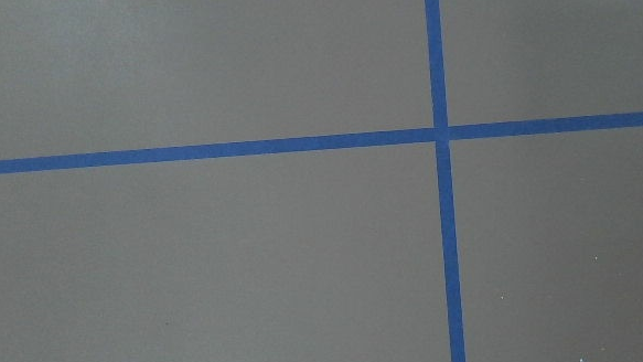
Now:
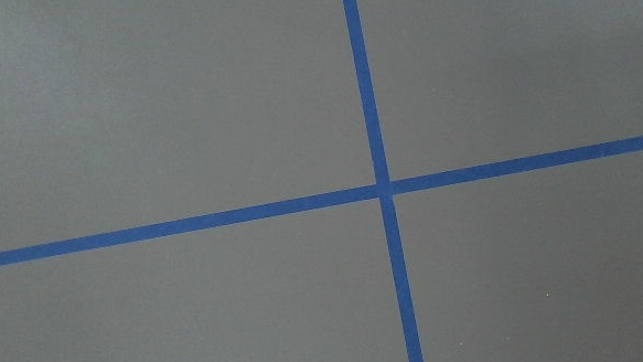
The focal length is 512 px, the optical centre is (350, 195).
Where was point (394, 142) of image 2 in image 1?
[456, 86]
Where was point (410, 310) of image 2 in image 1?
[454, 258]
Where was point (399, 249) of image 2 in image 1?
[450, 196]
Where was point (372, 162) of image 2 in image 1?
[431, 105]
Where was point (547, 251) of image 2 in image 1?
[600, 213]
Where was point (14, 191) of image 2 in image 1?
[62, 96]
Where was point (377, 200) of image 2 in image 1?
[433, 144]
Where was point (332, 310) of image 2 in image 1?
[375, 250]
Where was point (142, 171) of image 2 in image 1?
[195, 89]
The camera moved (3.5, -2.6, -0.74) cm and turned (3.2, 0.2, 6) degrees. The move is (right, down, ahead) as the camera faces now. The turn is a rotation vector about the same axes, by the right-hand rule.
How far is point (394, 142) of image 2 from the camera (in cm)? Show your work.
Match in image 1: (456, 86)
Lens distortion: small
With the camera's turn undone = (456, 86) rotated by (-3.2, -0.2, -6) degrees = (443, 105)
Shift in x = 443 - 394 = 49 px
Pixels from centre = 443 - 350 = 93 px
Depth = (focal length * move right - pixels from centre * move ahead) / shift = (512 * 3.5 - 93 * (-0.74)) / 49 = (1792 - (-68.82)) / 49 = 1860.82 / 49 = 38.0 cm
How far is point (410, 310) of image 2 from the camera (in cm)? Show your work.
Match in image 1: (454, 258)
Lens distortion: small
With the camera's turn undone = (454, 258) rotated by (-3.2, -0.2, -6) degrees = (461, 276)
Shift in x = 461 - 410 = 51 px
Pixels from centre = 461 - 350 = 111 px
Depth = (focal length * move right - pixels from centre * move ahead) / shift = (512 * 3.5 - 111 * (-0.74)) / 51 = (1792 - (-82.14)) / 51 = 1874.14 / 51 = 36.7 cm
